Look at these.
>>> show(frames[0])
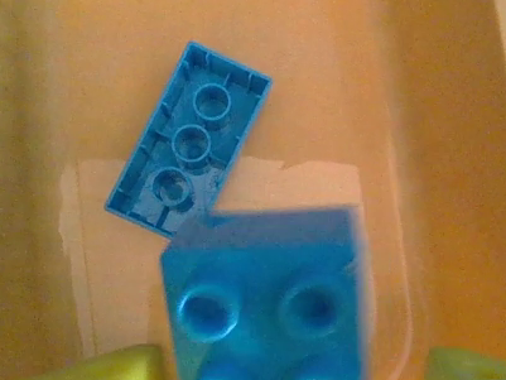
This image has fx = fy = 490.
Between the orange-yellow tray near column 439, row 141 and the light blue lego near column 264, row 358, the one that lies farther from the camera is the orange-yellow tray.
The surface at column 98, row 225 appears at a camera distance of one hundred eighty-two millimetres.
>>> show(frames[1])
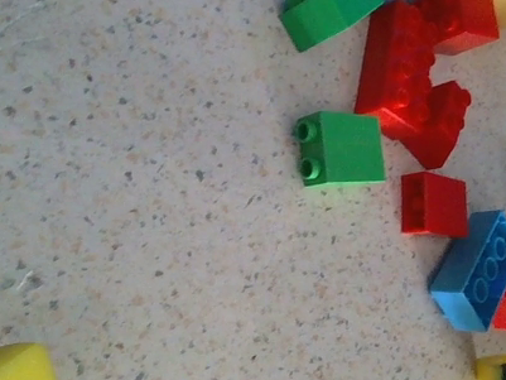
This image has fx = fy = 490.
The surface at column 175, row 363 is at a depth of one hundred seventy-five millimetres.
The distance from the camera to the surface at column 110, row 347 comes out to one hundred sixty-three millimetres.
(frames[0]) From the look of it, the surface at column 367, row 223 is one hundred ninety-three millimetres from the camera.
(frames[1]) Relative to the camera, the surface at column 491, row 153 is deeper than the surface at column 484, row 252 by fifty-three millimetres.
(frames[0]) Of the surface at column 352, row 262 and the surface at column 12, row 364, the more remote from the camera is the surface at column 12, row 364.
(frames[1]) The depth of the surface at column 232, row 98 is two hundred three millimetres.
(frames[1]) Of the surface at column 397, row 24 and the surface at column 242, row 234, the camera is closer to the surface at column 242, row 234.
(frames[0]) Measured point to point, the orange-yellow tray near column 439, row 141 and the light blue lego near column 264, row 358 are one hundred twenty-seven millimetres apart.
